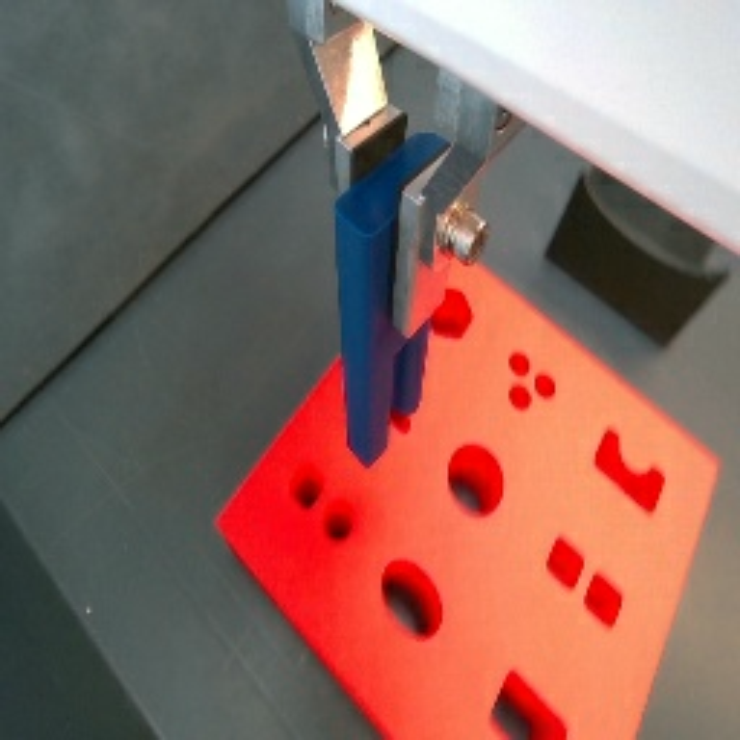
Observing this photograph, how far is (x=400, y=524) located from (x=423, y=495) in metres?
0.020

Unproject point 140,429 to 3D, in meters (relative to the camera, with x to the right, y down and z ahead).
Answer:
(-0.165, 0.031, 0.336)

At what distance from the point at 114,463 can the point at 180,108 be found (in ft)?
0.749

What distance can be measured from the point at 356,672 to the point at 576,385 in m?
0.200

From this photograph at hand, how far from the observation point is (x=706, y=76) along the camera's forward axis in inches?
2.35

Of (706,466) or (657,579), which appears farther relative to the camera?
(706,466)

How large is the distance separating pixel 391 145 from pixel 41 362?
324 mm

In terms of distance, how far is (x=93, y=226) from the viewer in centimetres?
35.2

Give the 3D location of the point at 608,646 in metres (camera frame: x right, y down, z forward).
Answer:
(0.137, 0.113, 0.248)

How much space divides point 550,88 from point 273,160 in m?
0.417

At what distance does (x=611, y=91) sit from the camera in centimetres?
6.5

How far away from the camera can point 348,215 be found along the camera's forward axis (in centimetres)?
12.6

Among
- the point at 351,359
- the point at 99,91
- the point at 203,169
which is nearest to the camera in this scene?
the point at 351,359

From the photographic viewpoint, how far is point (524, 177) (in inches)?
18.00

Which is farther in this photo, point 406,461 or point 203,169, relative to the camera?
point 203,169

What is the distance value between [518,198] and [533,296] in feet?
0.300

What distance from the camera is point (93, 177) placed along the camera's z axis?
0.349 meters

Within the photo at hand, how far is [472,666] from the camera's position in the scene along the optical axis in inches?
9.51

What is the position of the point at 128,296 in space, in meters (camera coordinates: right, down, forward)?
(-0.193, -0.048, 0.373)

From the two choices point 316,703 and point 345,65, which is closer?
point 345,65

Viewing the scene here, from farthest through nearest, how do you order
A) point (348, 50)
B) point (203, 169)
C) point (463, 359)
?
point (203, 169)
point (463, 359)
point (348, 50)

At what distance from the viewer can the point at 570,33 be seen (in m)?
0.068

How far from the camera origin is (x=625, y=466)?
0.292 metres
